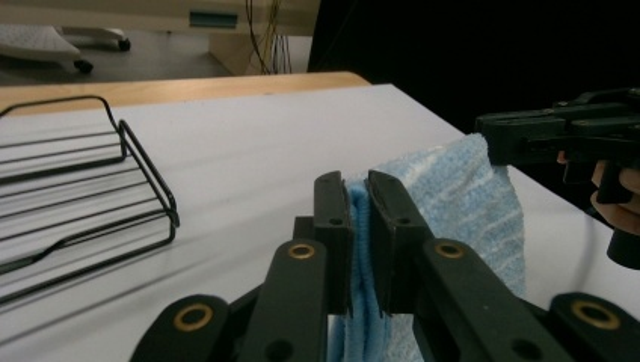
* **the spot at pixel <366, 86> camera depth (cm):** 60.2
* **the spot at pixel <233, 220> camera distance (cm):** 27.8
* **the spot at pixel <89, 39> distance from the spot at pixel <43, 134> (cm):** 188.1
* **the spot at pixel <586, 166> z-depth (cm):** 21.0
